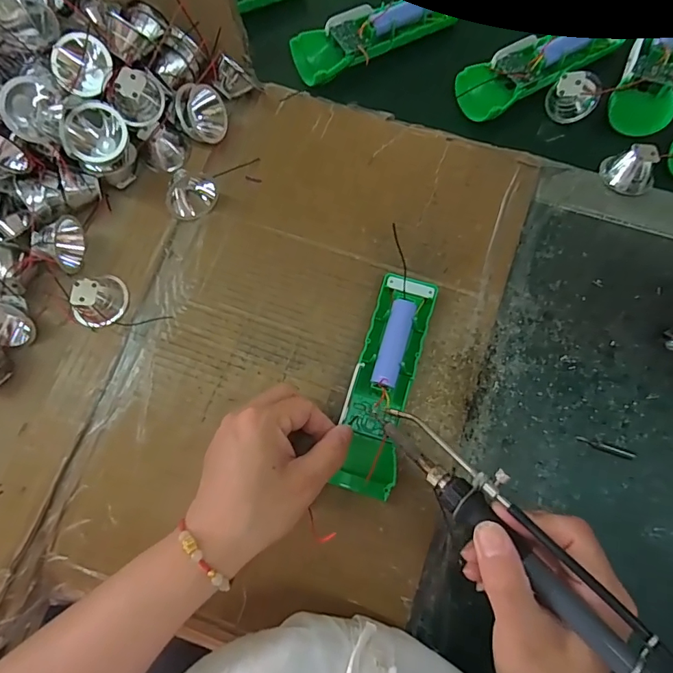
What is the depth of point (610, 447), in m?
0.325
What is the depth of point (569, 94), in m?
0.376
